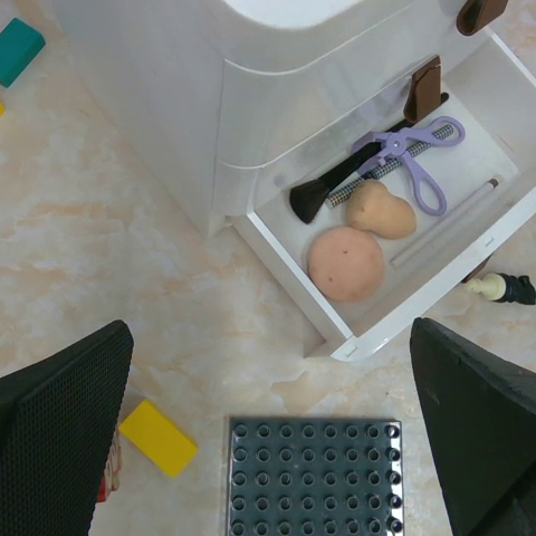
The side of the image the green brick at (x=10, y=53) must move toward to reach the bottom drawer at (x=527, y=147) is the right.
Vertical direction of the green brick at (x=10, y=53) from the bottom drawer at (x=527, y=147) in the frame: up
